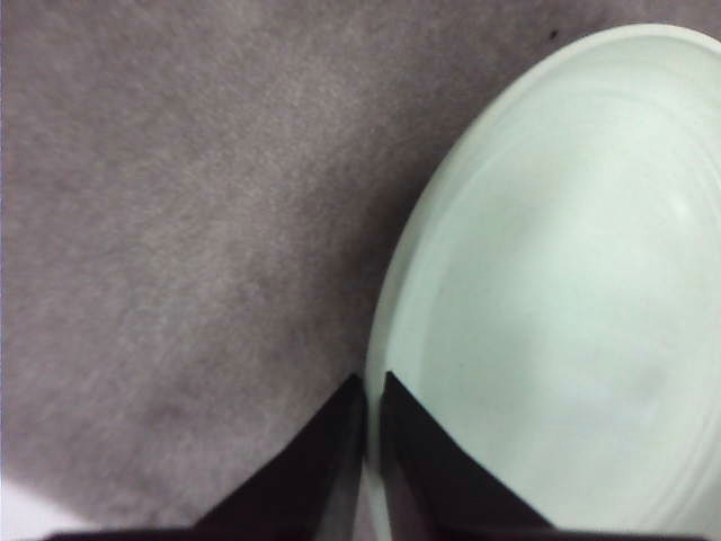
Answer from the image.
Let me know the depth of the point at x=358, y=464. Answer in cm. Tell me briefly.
The camera is 10.4 centimeters from the point at x=358, y=464.
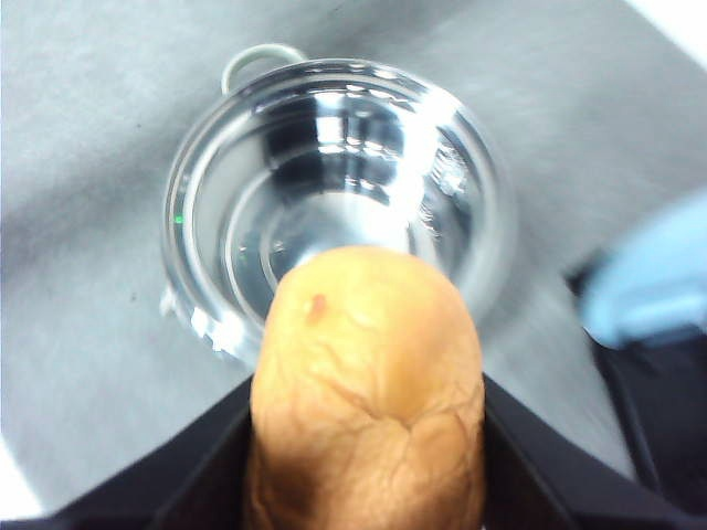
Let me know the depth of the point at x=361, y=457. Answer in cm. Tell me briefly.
The camera is 8.2 centimeters from the point at x=361, y=457.
